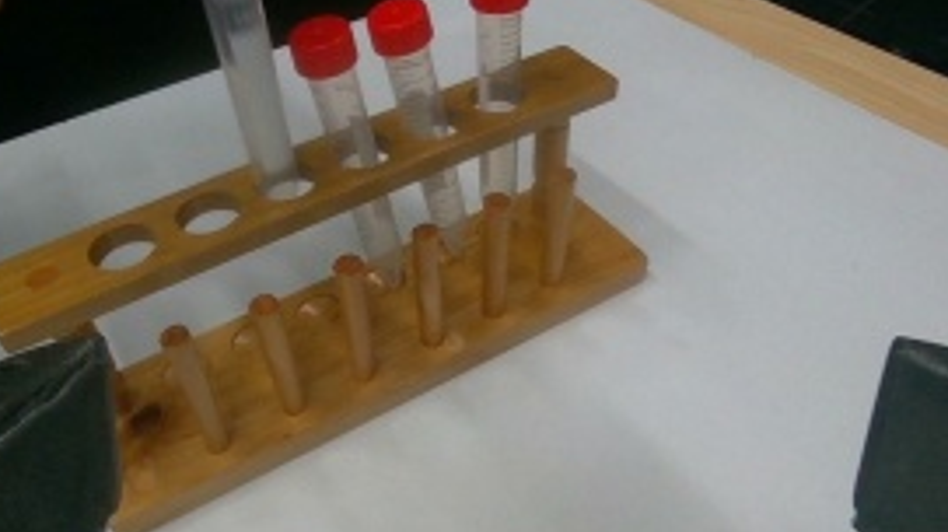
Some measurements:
Measured across, the red screw cap at pixel x=323, y=50 comes to 2.0 centimeters.
Looking through the camera, the red screw cap at pixel x=323, y=50 is about 23.6 centimeters away.
Relative to the camera, the wooden stand at pixel x=411, y=341 sits at a depth of 30.5 centimeters.
